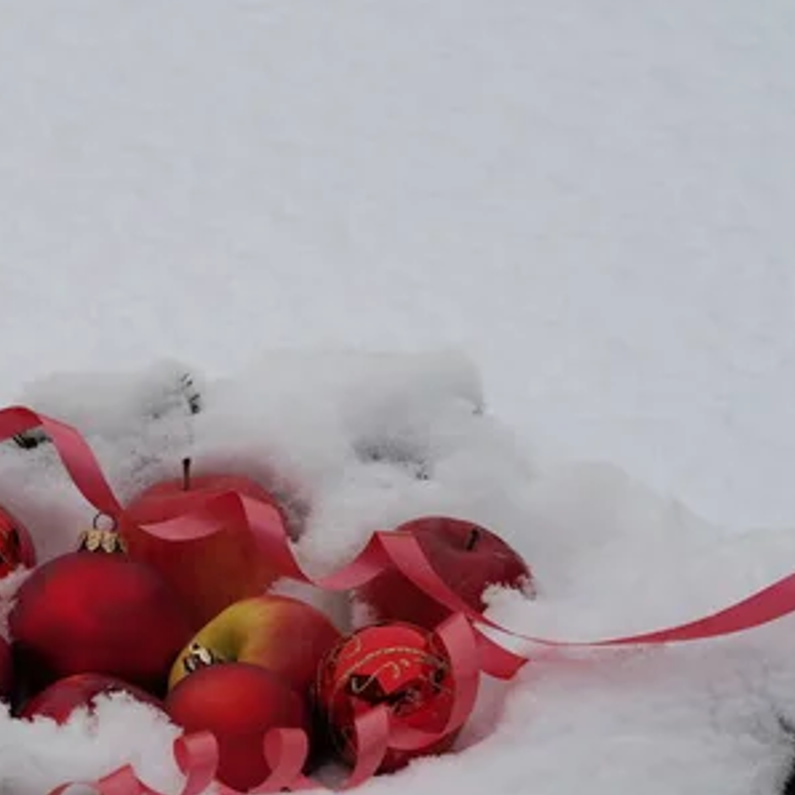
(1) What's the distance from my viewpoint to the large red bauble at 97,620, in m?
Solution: 1.170 meters
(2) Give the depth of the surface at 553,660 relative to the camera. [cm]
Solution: 113.5 centimeters
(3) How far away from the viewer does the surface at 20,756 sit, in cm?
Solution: 104.5 centimeters
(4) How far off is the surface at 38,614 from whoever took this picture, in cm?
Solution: 117.5 centimeters
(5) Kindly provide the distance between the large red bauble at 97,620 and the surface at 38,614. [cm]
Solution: 2.4 centimeters
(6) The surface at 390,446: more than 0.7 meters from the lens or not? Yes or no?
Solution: Yes
